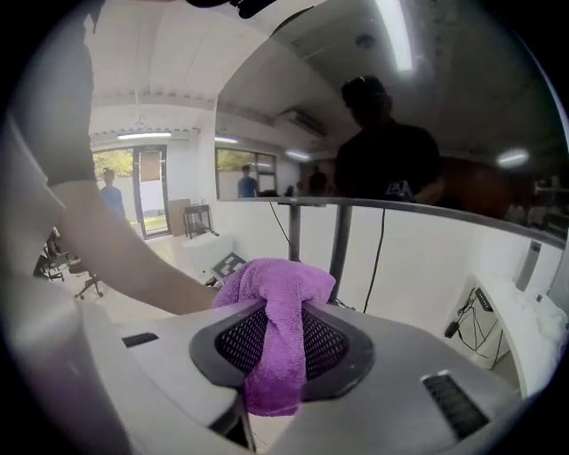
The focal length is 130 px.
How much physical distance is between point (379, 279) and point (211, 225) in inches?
111.89

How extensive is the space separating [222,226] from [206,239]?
1.843 ft

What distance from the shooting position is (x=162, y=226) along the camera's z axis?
278.7cm

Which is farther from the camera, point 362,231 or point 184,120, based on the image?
point 184,120

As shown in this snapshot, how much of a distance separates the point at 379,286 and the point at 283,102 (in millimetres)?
949

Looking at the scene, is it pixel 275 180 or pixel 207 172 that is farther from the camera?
pixel 207 172

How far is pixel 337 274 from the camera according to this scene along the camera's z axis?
0.44 meters

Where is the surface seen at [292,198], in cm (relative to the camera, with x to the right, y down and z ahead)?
(1.7, -7.4, 33.4)

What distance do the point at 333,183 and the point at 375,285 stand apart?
0.73 m

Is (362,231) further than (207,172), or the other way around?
(207,172)

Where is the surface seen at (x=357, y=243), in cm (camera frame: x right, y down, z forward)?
(41.4, 9.1, 72.4)

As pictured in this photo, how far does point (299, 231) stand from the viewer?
564 mm

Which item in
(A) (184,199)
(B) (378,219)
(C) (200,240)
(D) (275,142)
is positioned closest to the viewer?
(D) (275,142)

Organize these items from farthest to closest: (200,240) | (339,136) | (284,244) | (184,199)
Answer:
(184,199)
(200,240)
(284,244)
(339,136)

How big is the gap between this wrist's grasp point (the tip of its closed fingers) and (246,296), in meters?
0.03

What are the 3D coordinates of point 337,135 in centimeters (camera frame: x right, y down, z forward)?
(10.1, -18.2, 22.5)

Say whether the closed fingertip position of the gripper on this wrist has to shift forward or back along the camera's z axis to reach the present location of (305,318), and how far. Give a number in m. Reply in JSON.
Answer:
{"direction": "back", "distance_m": 0.022}

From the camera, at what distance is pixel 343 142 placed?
221 mm

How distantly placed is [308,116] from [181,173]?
3922mm

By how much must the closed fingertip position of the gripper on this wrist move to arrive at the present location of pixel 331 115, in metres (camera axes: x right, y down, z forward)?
(0.099, -0.283, 0.115)

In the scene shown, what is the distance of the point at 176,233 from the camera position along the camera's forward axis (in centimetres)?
292.8

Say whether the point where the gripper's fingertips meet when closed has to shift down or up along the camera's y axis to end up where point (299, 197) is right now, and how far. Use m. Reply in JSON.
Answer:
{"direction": "up", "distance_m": 0.126}

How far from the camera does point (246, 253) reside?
171.6 cm

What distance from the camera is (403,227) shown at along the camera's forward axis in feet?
1.77

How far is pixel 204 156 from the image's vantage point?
2.43m

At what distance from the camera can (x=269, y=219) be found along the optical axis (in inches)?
50.11

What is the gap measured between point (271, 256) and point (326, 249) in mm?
646
